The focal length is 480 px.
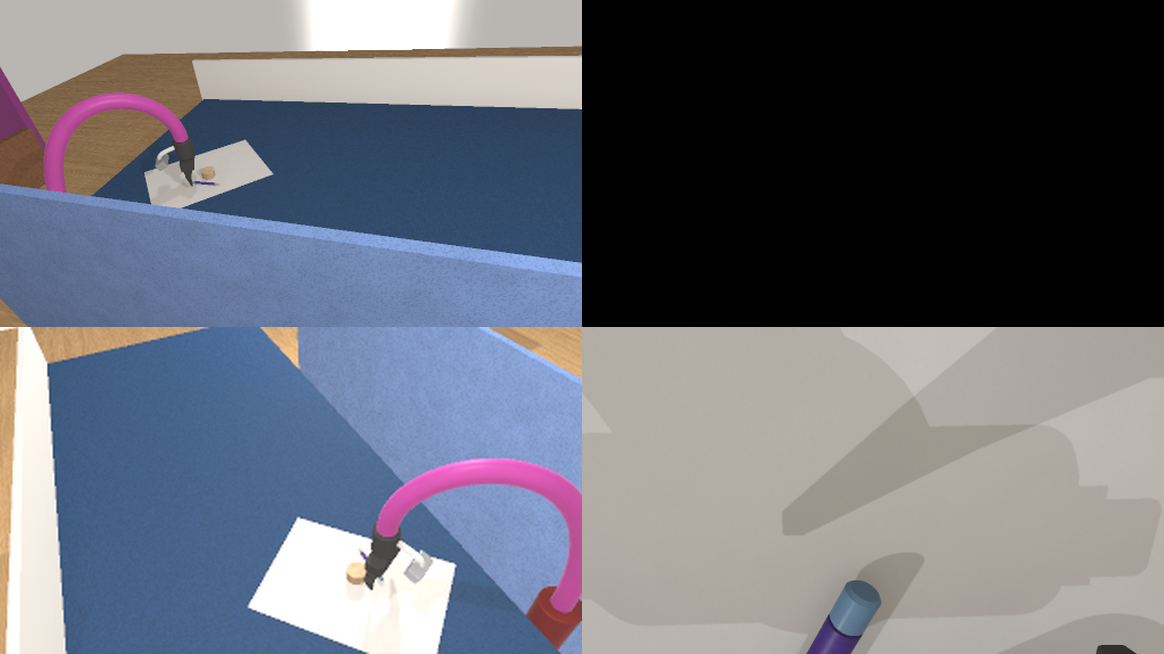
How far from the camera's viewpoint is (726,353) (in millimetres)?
92

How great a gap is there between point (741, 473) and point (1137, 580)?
96mm

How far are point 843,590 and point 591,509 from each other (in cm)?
5.7

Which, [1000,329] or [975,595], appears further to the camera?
[975,595]

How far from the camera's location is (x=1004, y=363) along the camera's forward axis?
95 mm

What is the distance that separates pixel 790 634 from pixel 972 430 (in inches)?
2.60

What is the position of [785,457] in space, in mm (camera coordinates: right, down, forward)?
(-18, -7, 101)

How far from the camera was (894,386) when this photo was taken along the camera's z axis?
9.6cm

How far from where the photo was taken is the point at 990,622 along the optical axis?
0.120 m

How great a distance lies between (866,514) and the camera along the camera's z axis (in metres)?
0.107

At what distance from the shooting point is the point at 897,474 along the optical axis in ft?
0.339

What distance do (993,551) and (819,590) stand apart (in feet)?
0.137

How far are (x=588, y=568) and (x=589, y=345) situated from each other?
0.050 m

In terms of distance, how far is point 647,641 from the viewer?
4.68 inches

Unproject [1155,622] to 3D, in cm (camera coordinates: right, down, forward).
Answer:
(7.1, 3.3, 12.2)

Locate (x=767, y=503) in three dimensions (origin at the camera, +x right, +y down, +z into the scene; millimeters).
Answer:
(-23, 3, 105)

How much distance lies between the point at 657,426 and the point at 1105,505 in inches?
3.83

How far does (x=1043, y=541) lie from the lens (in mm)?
111

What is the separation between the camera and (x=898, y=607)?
117 millimetres
